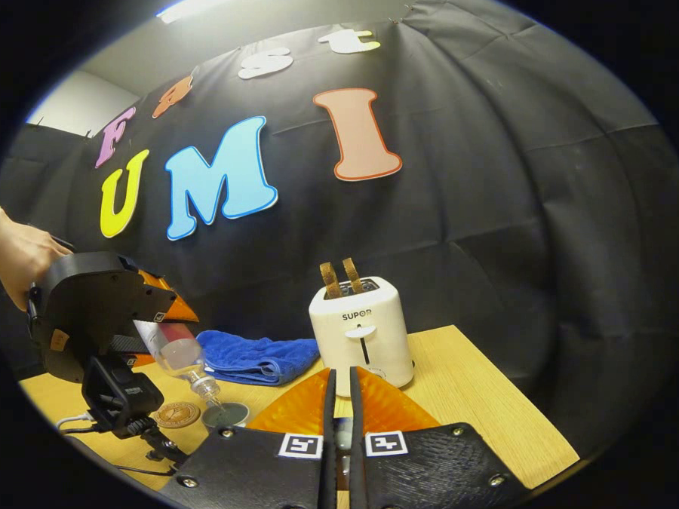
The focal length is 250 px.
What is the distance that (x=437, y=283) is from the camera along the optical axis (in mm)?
492

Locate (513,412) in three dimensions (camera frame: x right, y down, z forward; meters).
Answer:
(0.198, 0.199, 0.158)

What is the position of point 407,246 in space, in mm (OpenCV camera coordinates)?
(148, -21, 508)

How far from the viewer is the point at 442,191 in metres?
0.485

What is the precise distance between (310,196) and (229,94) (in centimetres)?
53.1

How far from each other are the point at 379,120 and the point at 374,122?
0.017 meters

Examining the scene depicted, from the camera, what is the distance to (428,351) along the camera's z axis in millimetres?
386

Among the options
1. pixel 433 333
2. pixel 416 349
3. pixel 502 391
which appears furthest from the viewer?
pixel 433 333

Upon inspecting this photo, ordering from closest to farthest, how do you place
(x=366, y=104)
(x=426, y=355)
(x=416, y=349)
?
(x=426, y=355) → (x=416, y=349) → (x=366, y=104)

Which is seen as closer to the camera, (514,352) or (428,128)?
(514,352)

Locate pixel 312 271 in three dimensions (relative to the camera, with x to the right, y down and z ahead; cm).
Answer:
(-6.0, 4.2, 53.1)

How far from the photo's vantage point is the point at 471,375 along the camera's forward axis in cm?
26.9

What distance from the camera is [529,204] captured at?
15.79 inches

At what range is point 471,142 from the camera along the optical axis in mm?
454

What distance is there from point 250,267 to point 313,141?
0.373 metres

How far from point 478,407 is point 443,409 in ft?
0.148

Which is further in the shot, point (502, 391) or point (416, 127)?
point (416, 127)

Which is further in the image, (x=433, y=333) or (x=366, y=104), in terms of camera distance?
(x=366, y=104)

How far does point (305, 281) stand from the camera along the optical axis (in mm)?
533

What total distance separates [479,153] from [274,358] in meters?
0.655

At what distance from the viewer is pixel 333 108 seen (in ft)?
1.694

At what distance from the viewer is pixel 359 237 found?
0.522 meters

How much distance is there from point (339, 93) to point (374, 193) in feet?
1.156
